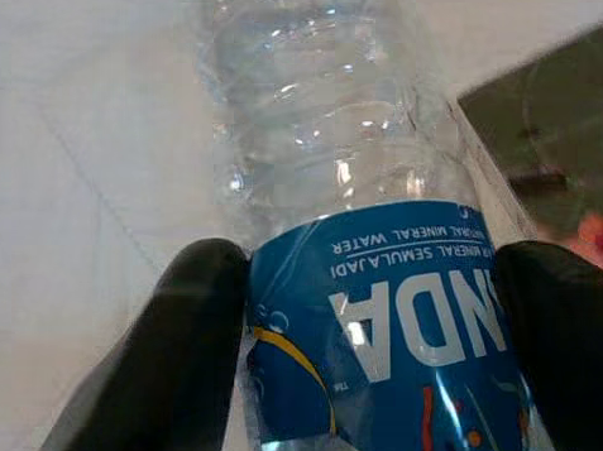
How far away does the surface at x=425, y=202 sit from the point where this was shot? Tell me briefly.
About 0.090 metres.

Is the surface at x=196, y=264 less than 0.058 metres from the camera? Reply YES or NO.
NO

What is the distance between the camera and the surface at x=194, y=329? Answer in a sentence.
I'd estimate 0.071 metres.

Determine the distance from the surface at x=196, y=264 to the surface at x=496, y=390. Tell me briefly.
Around 0.052 metres.

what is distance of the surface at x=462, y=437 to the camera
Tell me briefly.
About 0.074 metres from the camera.

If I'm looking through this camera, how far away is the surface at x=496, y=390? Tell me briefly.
Looks like 0.078 metres.

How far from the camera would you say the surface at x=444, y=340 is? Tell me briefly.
Estimated at 0.078 metres.

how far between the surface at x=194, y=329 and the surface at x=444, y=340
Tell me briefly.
Approximately 0.038 metres.

